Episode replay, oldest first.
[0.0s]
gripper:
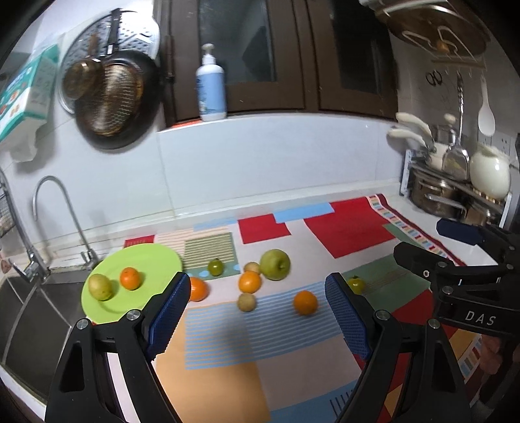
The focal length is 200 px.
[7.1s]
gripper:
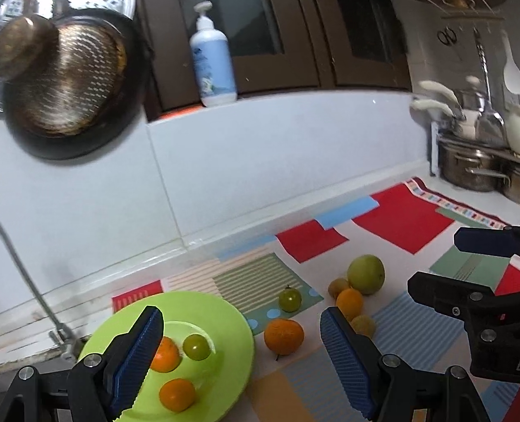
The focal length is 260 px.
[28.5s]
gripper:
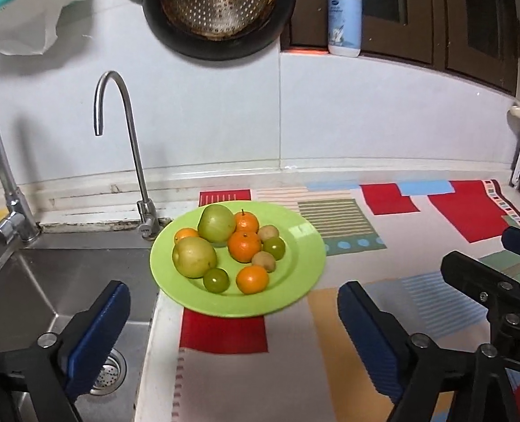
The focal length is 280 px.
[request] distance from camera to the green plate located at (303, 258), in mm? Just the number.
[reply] 332
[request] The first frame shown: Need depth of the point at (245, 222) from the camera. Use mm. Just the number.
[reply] 456
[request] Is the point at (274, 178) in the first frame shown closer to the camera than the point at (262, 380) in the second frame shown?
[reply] No
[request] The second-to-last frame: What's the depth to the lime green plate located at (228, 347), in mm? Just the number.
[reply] 234
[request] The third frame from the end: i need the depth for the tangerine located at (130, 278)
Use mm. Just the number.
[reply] 280
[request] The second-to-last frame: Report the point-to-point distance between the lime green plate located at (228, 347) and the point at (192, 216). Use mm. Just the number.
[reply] 217
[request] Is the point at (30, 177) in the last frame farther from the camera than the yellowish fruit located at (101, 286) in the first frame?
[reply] Yes
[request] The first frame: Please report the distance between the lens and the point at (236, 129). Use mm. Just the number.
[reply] 394
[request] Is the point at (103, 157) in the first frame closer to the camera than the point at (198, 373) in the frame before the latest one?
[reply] No
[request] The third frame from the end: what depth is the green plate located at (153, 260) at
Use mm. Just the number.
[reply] 354
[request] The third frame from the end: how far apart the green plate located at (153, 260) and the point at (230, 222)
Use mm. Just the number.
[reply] 195
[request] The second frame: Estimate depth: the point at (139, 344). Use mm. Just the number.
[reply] 76
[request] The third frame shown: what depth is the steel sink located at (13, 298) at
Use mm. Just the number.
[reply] 279
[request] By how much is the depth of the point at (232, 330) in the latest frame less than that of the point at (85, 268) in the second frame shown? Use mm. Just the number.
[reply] 74
